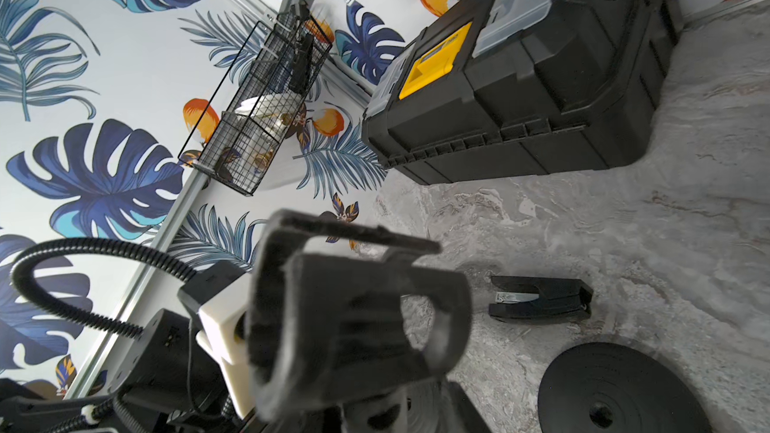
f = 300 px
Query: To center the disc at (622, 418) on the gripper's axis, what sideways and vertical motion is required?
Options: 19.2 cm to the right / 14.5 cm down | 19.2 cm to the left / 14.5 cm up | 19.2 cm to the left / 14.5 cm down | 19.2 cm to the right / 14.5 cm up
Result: 19.2 cm to the right / 14.5 cm down
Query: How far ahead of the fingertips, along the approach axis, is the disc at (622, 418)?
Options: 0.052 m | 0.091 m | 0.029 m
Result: 0.091 m
